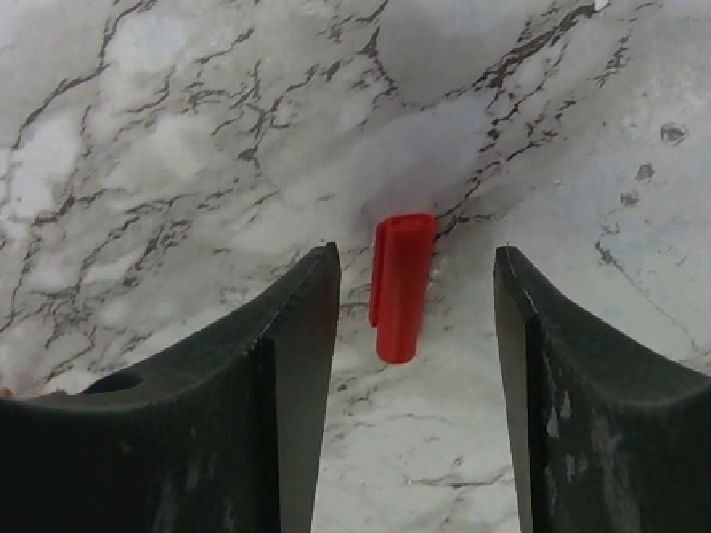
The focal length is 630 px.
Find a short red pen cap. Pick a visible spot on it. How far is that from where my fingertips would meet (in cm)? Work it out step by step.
Where the fingertips would meet: pixel (415, 263), depth ≈ 14.9 cm
Short red pen cap: pixel (400, 284), depth ≈ 16.1 cm
Forward = object depth - fingertip depth = 16.1 - 14.9 = 1.2 cm
Right of the fingertips ≈ -0.4 cm
Down from the fingertips ≈ 0.7 cm
Straight-line distance = √(forward² + right² + down²) = √(1.2² + (-0.4)² + 0.7²) = 1.4 cm
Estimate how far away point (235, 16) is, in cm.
14.6
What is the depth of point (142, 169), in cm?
16.2
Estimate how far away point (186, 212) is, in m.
0.166
